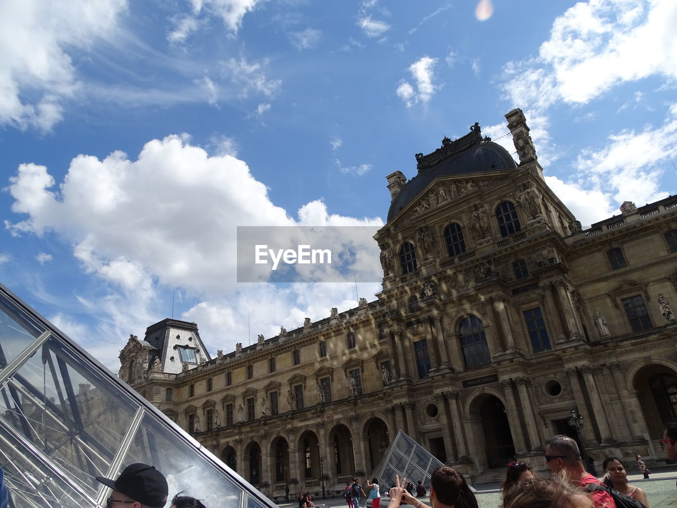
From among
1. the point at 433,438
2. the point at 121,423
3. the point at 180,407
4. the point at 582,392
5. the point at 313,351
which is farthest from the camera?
the point at 180,407

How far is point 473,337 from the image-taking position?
33.4 meters

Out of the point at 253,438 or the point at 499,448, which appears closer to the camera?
the point at 499,448

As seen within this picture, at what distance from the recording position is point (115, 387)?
16.8 ft

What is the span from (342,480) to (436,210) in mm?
22715

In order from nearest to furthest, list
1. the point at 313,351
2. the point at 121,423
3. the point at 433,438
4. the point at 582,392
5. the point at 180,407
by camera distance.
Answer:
the point at 121,423
the point at 582,392
the point at 433,438
the point at 313,351
the point at 180,407

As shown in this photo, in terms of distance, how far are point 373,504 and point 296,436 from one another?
1514 inches

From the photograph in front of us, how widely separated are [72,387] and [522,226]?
107ft

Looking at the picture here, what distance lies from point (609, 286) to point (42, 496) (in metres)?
33.6

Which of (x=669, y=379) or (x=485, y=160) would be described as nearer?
(x=669, y=379)

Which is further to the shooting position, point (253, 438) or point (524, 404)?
point (253, 438)

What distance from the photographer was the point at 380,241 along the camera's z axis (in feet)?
135

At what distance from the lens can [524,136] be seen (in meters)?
36.8

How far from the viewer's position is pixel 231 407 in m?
51.4

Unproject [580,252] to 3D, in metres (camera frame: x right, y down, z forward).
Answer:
(16.15, -0.12, 32.88)

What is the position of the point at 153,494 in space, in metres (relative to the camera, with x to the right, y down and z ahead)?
(-1.16, 1.51, 3.09)

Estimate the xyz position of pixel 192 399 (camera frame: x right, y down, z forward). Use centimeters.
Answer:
(-1654, 1654, 5591)

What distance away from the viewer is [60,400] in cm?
485

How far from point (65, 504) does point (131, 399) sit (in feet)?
4.74

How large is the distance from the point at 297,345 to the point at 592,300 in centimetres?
2628

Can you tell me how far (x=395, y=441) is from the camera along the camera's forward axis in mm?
27328

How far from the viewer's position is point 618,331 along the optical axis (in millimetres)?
29969

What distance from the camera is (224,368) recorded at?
53625mm
